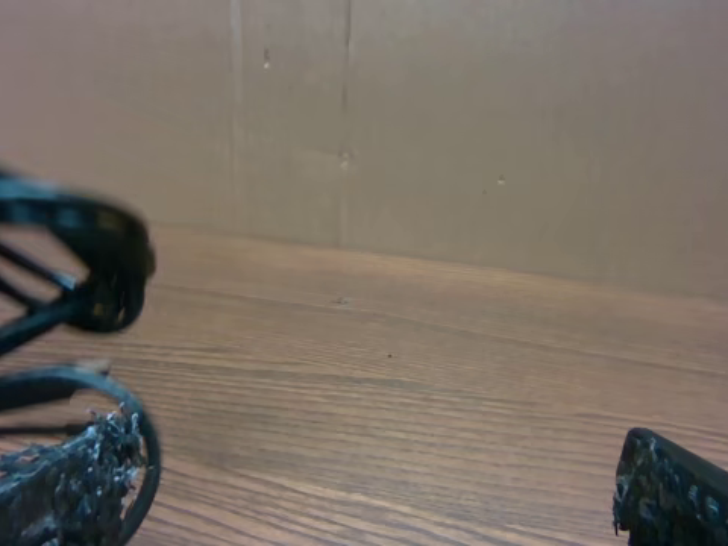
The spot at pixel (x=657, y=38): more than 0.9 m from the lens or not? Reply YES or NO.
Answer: NO
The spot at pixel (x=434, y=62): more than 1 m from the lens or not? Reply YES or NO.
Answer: NO
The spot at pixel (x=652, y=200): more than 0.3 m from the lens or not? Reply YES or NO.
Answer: YES
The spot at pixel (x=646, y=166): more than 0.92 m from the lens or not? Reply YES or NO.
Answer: NO
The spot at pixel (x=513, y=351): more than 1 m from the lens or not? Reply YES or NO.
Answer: NO
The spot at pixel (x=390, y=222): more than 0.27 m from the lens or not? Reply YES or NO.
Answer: YES
